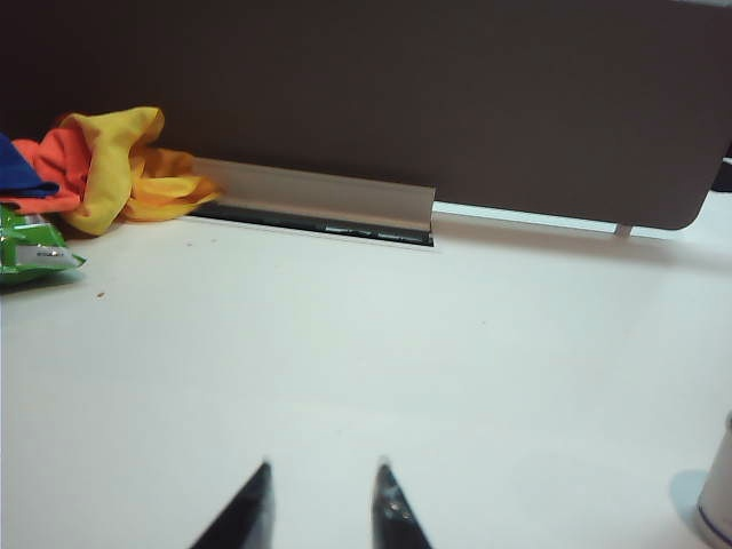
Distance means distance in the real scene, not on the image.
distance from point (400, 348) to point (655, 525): 24.5 cm
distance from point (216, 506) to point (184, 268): 32.8 cm
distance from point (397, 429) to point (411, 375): 7.1 cm
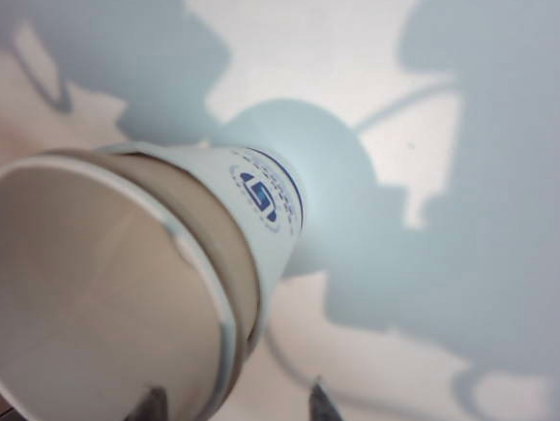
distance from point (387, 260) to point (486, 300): 4.1 cm
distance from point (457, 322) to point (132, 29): 19.1 cm
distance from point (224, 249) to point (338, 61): 10.9 cm
